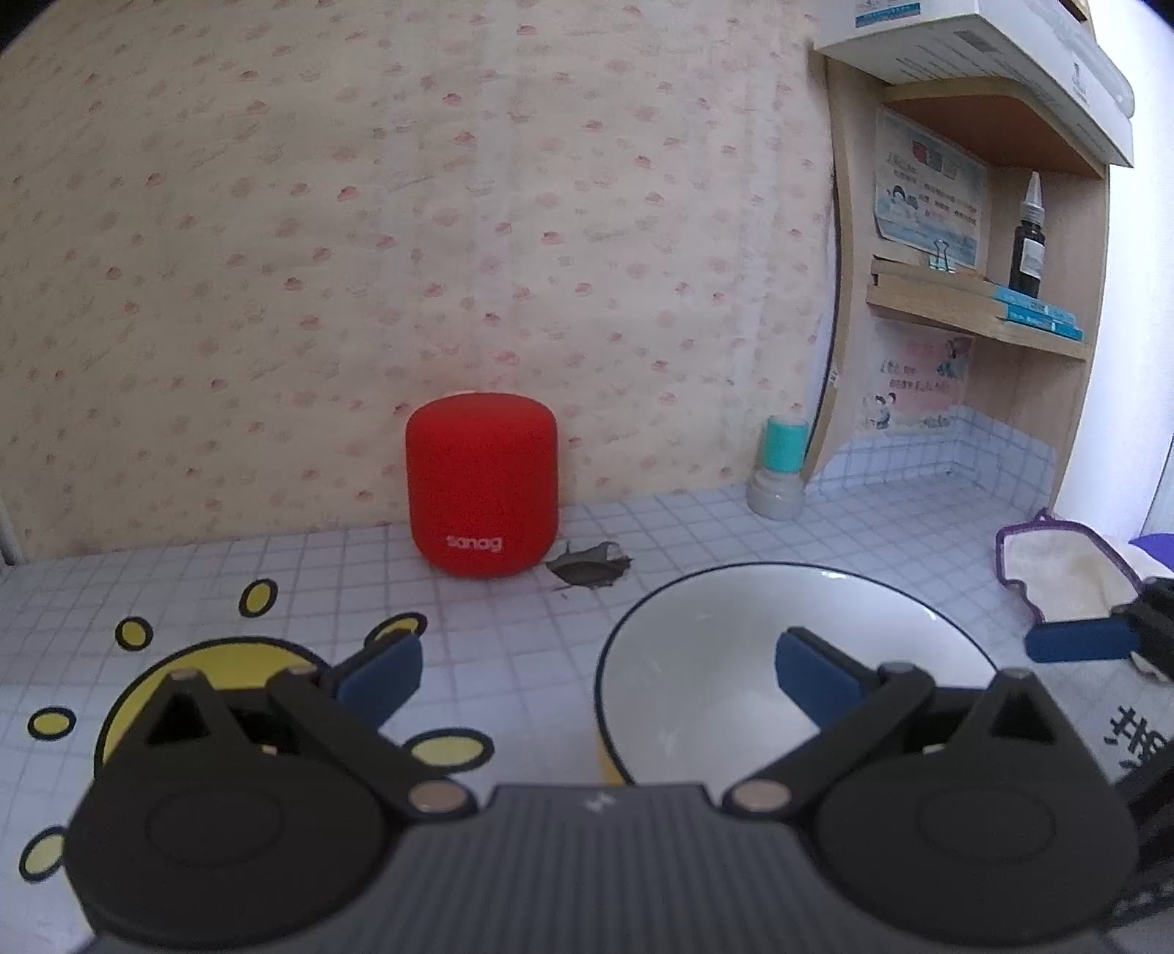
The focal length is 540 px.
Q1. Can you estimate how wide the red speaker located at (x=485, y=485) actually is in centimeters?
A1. About 7.8cm

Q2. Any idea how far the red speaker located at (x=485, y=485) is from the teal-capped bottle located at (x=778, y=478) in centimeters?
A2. About 19.5cm

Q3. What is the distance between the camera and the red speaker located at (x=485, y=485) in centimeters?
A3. About 24.9cm

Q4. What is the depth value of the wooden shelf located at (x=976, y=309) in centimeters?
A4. About 24.5cm

